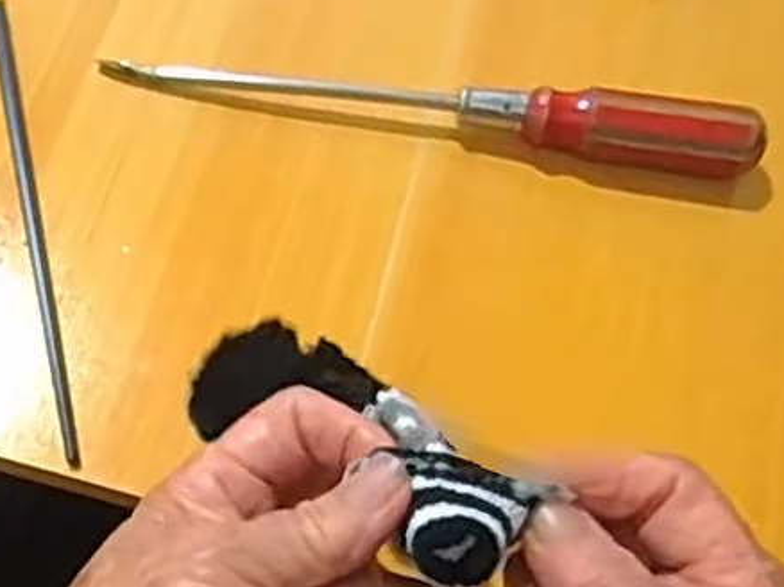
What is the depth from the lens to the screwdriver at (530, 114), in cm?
41.1
